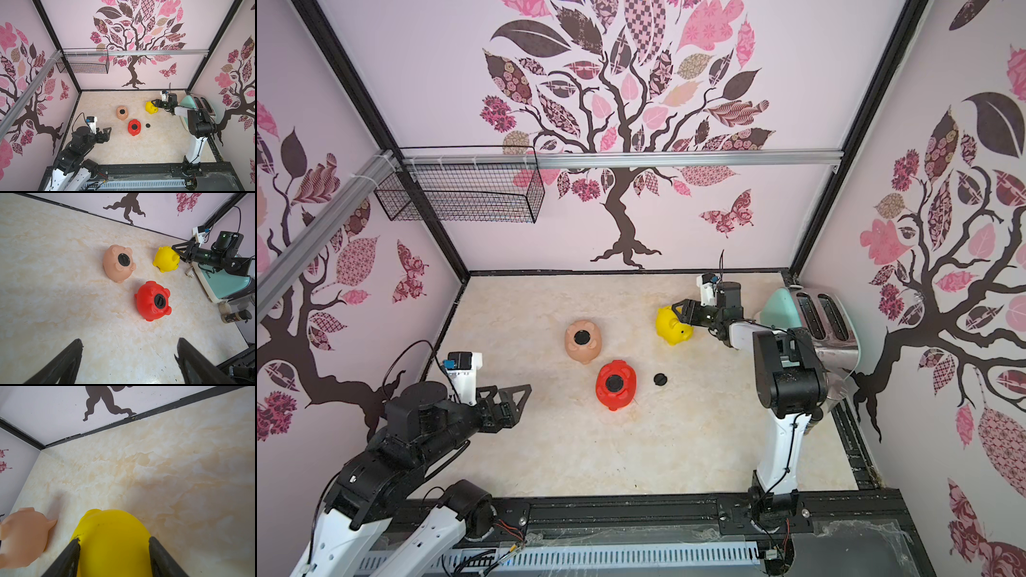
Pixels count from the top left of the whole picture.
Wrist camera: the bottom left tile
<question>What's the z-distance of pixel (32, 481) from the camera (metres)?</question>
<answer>0.505 m.</answer>
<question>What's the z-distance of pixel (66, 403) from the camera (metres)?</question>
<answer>0.348 m.</answer>
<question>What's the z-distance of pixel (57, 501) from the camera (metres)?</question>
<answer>0.327 m.</answer>
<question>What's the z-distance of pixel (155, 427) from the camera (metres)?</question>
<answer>0.242 m.</answer>
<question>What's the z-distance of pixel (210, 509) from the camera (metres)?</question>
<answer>0.149 m.</answer>
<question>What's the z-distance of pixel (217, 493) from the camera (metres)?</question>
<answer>0.152 m.</answer>
